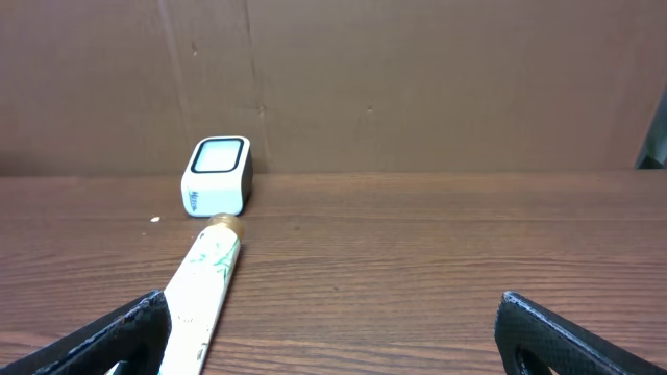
[request] Give me the side offset to the gold cap, measured from the fingertips. Round it.
[reply] 5 inches left.
[request] How far past the fingertips, in the pointing direction, is the gold cap? Round it.
[reply] 12 inches.
